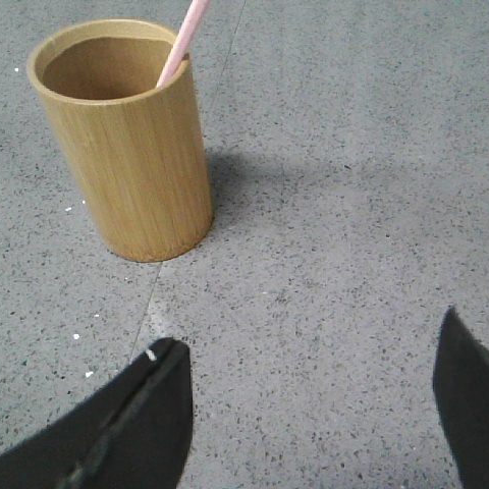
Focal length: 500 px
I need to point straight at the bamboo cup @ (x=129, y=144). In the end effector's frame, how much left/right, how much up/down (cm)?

left 9.3 cm, up 2.2 cm

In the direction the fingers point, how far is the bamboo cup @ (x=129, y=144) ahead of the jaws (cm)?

approximately 16.3 cm

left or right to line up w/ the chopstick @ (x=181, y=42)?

left

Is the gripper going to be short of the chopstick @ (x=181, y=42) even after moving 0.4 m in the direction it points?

no

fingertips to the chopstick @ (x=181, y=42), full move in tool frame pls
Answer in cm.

left 6.5 cm, up 7.1 cm, forward 17.8 cm

